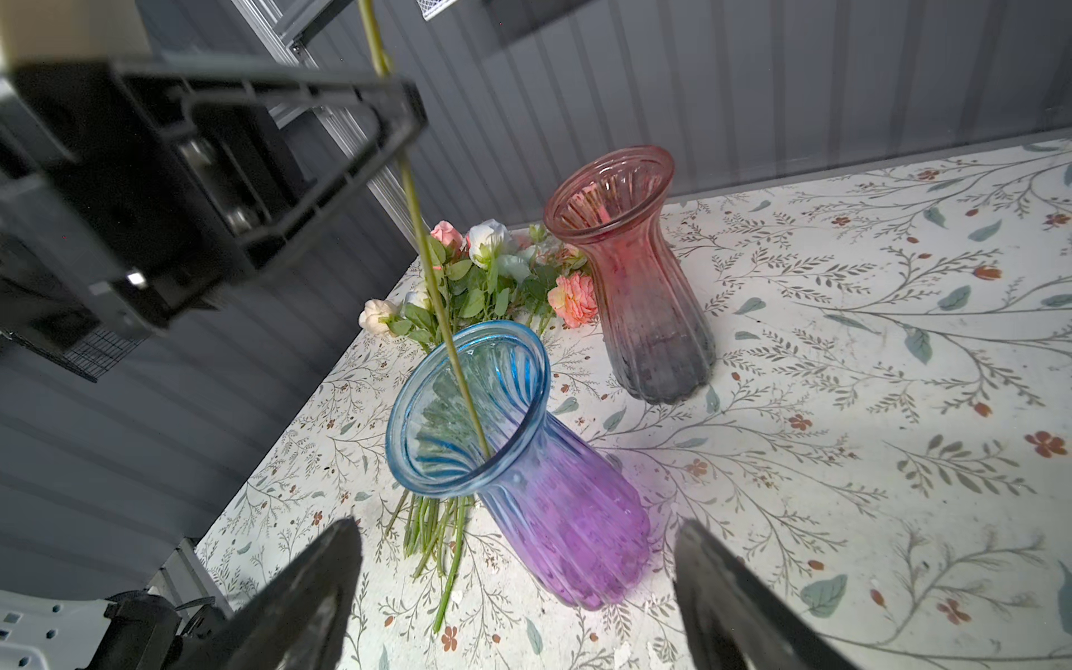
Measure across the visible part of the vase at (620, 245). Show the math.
Physical span: about 21.8 cm
Edges: (601, 158), (656, 402)
Span in the image = sqrt((656 - 601)^2 + (402 - 158)^2) = 250 px
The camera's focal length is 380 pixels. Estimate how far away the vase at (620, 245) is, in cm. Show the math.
Distance = focal length * physical span / span in the image = 380 * 21.8 / 250 = 33.1 cm
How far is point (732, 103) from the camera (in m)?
0.50
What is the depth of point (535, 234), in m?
0.61
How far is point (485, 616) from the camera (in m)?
0.34
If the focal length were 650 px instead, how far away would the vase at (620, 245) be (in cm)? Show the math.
Distance = focal length * physical span / span in the image = 650 * 21.8 / 250 = 56.7 cm
